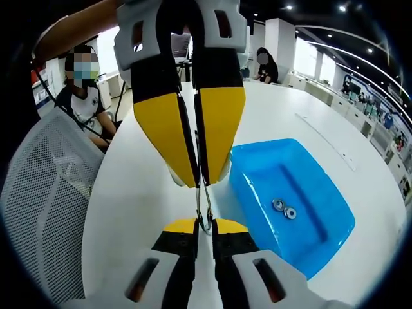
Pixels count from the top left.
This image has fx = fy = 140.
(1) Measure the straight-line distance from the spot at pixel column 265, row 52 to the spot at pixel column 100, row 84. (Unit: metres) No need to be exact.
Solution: Approximately 3.33 m
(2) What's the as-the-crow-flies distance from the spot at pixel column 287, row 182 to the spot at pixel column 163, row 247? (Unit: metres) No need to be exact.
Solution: Approximately 0.19 m
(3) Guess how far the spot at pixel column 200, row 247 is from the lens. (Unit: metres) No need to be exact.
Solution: Approximately 0.12 m
